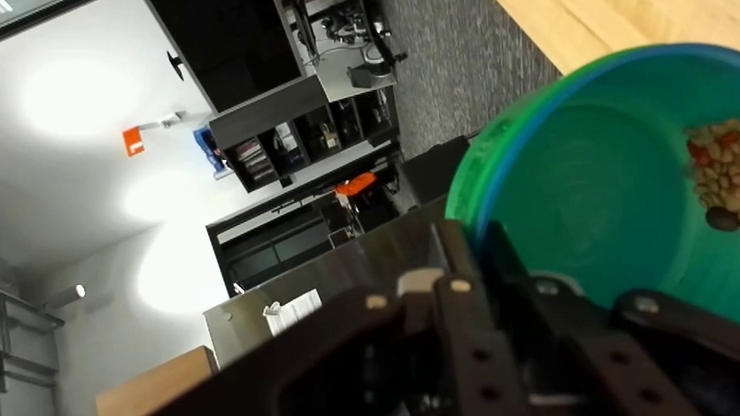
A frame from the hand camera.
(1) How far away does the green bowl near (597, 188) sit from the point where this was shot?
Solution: 0.20 m
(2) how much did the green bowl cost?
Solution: i can't tell the price of the bowl from a photo.
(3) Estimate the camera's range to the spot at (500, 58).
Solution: 2.67 m
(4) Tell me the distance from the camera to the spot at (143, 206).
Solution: 5.18 m
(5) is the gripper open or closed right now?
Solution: it looks mostly closed around the bowl's rim, though the fingers are blurry.
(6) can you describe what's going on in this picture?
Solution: it's a tilted view of a room from a wrist camera, with dark gripper parts at the bottom right up against the rim of a green bowl that has some nuts or beans in it. in the background there's a gray carpet, dark shelves, a big black screen and white walls with bright lights. a bit of light wooden surface shows at the top right.
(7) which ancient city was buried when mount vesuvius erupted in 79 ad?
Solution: pompeii, along with herculaneum
